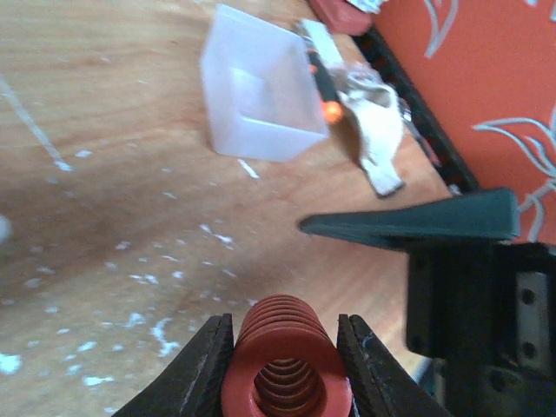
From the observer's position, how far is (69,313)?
0.23 m

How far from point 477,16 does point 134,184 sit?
0.62 m

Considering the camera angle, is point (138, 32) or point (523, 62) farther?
point (523, 62)

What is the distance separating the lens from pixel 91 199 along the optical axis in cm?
27.0

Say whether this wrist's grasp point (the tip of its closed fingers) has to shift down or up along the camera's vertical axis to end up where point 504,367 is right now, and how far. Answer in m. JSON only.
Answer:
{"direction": "down", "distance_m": 0.024}

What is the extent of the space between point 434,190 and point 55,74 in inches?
21.63

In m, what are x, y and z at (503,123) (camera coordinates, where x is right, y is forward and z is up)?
(0.391, 0.596, 0.158)

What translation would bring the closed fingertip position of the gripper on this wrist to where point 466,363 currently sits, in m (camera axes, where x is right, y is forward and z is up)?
(0.077, 0.048, -0.031)

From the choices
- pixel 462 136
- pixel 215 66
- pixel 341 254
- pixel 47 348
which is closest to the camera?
pixel 47 348

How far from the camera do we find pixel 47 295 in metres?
0.23

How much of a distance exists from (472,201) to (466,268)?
46 mm

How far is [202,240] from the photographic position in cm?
30.9

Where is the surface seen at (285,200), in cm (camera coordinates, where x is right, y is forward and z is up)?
(0.2, 38.4, 1.4)

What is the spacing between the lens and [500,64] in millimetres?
570

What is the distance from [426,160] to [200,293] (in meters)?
0.49

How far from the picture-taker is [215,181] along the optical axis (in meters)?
0.34

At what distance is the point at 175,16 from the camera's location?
15.79 inches

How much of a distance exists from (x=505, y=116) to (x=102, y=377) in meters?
0.69

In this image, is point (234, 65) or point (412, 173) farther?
point (412, 173)

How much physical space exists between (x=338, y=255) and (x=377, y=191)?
0.449 feet

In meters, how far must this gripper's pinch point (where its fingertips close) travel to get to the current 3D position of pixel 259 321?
0.008

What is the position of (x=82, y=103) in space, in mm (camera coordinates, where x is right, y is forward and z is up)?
(-178, 297, 96)

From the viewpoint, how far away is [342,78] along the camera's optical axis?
1.635 ft

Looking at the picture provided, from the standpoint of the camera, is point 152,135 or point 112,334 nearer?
point 112,334

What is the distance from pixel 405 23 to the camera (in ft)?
2.12

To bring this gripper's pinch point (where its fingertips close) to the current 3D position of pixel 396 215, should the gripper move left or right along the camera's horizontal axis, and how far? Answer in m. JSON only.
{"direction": "right", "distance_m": 0.040}

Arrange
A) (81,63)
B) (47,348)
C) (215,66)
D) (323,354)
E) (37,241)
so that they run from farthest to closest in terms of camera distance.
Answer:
(215,66), (81,63), (37,241), (47,348), (323,354)
